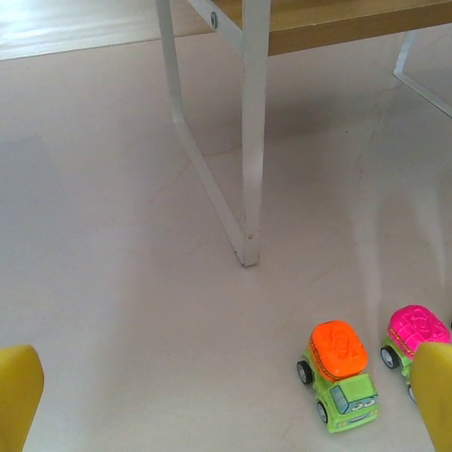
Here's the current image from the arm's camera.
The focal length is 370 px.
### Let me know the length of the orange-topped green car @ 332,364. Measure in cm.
Approximately 5.5 centimeters.

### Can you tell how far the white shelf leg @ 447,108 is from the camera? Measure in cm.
It's about 40.5 centimeters away.

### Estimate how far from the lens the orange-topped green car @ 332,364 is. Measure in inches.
7.4 inches or so.

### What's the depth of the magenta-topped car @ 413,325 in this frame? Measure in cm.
The depth is 20.3 centimeters.

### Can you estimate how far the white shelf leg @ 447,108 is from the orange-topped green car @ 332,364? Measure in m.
Straight line: 0.353 meters.

